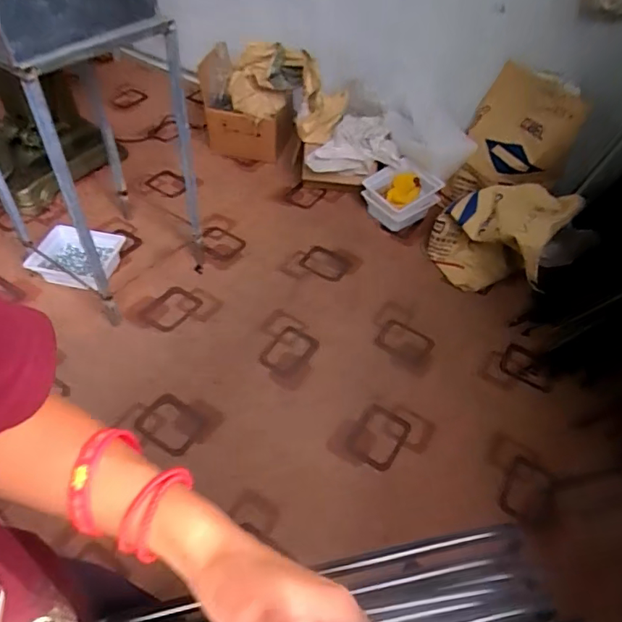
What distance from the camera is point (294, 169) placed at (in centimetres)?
212.6

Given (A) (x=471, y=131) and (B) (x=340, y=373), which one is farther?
(A) (x=471, y=131)

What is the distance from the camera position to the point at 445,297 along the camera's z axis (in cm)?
179.5

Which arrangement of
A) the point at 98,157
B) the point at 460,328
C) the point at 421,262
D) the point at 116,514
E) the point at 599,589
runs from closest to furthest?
the point at 116,514 → the point at 599,589 → the point at 460,328 → the point at 421,262 → the point at 98,157

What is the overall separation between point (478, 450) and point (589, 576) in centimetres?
45.4

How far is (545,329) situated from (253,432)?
3.373ft

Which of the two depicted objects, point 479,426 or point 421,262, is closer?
point 479,426

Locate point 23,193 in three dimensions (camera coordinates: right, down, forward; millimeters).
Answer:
(-1184, -483, 2046)

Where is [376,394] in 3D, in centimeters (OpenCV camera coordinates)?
(20.6, 26.2, 151.6)

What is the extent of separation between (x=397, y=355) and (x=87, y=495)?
4.626 feet

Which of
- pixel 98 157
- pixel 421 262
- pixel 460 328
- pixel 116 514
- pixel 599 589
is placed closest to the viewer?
pixel 116 514

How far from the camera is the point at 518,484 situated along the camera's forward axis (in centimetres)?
139.8

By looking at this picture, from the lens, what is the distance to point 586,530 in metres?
1.326

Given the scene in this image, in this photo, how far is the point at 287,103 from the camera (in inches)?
79.45

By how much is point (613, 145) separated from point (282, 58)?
1.289 meters

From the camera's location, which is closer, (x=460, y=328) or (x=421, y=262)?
(x=460, y=328)

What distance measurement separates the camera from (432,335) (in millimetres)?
1672

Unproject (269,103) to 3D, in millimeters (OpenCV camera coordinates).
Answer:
(-172, -869, 2061)

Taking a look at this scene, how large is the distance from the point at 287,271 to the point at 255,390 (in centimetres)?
52.6

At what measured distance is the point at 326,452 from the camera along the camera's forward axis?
1376mm

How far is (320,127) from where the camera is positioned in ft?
6.271

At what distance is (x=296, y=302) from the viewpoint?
183.5 cm

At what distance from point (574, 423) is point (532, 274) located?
0.481 metres
